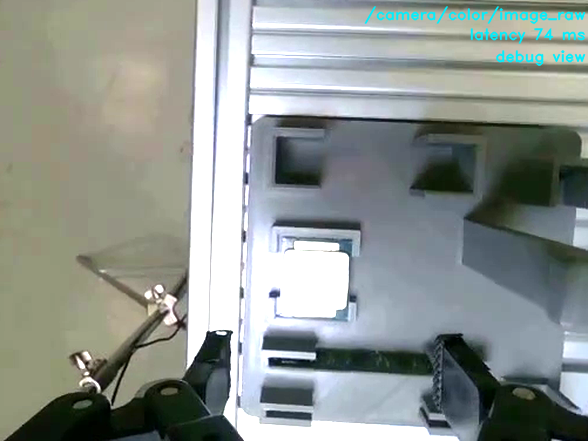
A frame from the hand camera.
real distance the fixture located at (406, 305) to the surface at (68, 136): 1.021 m
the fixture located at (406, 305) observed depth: 0.307 m
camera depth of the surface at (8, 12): 1.051 m
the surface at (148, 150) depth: 1.082 m
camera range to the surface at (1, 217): 1.099 m
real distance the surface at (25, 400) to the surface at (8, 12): 0.961 m
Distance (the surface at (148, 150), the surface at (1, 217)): 0.405 m
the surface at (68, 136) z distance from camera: 1.080 m
